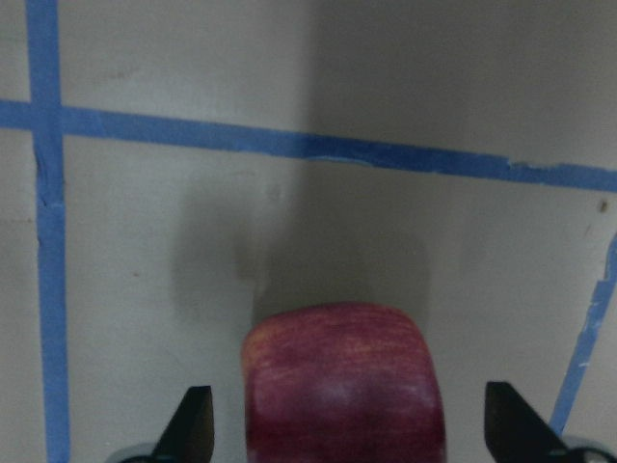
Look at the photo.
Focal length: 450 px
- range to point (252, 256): 0.183m
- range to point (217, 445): 0.210m
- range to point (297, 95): 0.166m
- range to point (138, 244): 0.176m
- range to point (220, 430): 0.207m
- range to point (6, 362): 0.184m
